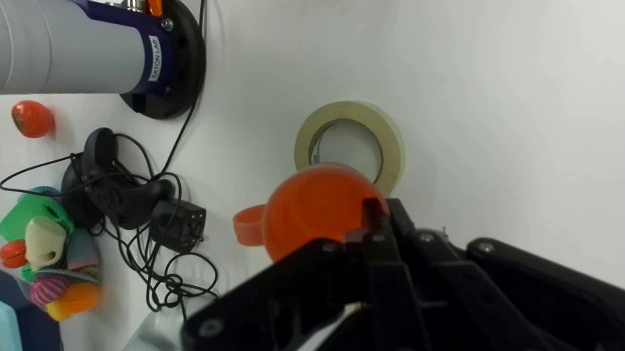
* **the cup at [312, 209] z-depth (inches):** 7.2
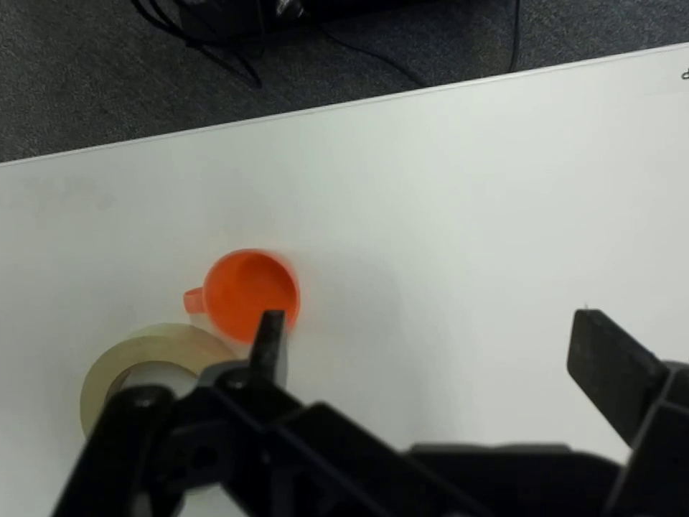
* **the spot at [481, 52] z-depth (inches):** 40.3
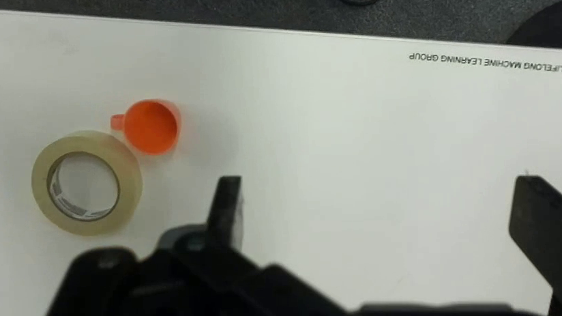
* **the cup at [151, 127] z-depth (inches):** 21.0
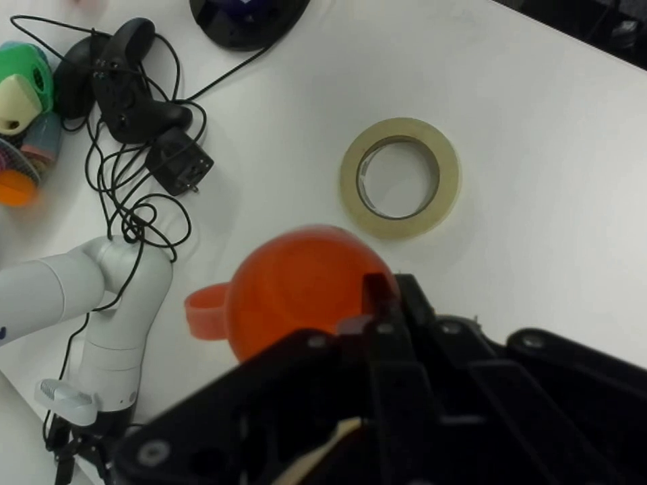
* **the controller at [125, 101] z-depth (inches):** 22.0
